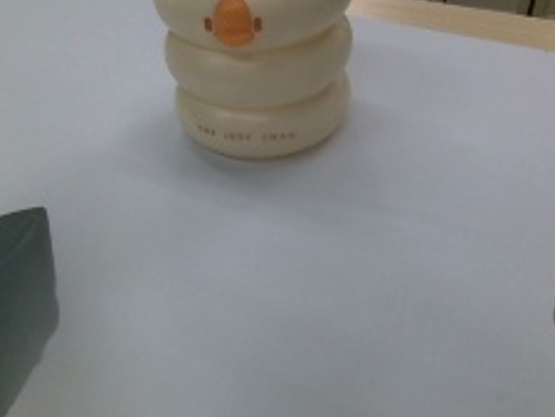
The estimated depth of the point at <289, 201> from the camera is 27.0 cm.
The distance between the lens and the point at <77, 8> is 47.9 cm.
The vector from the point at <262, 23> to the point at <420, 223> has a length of 11.7 cm.
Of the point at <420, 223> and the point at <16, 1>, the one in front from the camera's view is the point at <420, 223>.
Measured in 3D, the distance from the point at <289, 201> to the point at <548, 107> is 17.0 cm.
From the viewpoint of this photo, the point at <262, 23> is 23.4 cm away.
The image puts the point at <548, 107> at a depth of 31.8 cm.
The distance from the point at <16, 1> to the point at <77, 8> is 7.7 cm.
